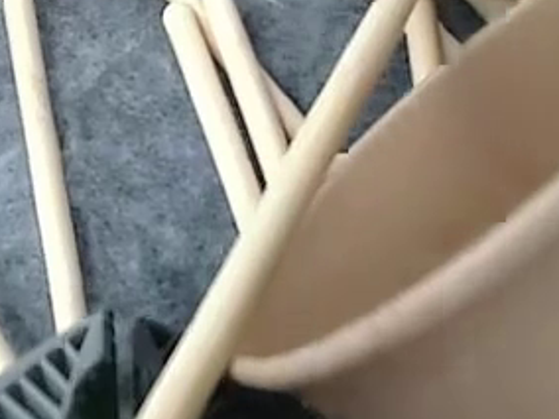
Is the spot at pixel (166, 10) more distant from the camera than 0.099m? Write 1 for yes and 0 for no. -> 1
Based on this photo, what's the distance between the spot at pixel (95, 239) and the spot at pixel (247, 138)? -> 0.033m
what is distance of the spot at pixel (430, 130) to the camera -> 0.143m
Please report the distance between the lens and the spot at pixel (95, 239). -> 0.157m
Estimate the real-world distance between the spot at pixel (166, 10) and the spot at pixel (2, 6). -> 0.032m
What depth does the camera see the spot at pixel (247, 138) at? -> 0.159m
